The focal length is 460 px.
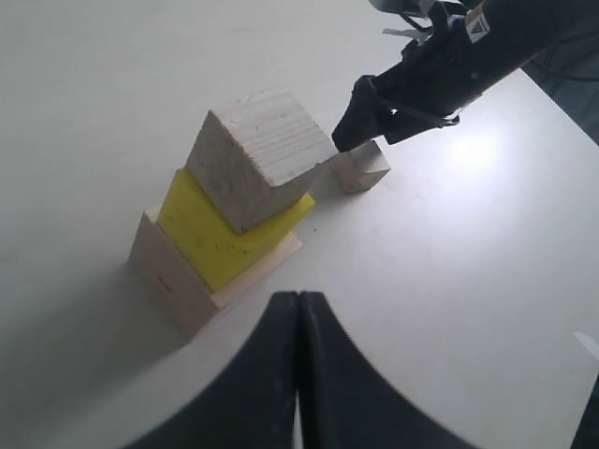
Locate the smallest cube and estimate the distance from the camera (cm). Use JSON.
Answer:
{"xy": [360, 168], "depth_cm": 45.0}

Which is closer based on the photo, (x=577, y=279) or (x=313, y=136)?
(x=313, y=136)

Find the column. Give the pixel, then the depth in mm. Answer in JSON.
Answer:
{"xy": [234, 215], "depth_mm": 237}

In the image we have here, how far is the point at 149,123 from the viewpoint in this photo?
0.425 metres

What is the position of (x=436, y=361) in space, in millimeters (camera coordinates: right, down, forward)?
(127, 144, 424)

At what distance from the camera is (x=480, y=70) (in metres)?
0.321

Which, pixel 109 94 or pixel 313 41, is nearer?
pixel 109 94

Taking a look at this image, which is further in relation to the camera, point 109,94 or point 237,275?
point 109,94

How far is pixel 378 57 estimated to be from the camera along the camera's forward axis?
636 mm

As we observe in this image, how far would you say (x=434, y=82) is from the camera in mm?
350

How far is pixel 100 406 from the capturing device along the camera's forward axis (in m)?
0.300

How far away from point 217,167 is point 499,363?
36.9 centimetres

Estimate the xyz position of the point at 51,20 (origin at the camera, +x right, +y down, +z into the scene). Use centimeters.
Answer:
(-23.3, -17.4, 43.9)

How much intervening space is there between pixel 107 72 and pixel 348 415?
17.33 inches

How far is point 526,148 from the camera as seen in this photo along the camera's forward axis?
2.211ft

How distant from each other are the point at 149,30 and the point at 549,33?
377 millimetres

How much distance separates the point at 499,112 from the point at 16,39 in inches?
24.38

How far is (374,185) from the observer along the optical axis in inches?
19.46

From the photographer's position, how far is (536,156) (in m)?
0.674
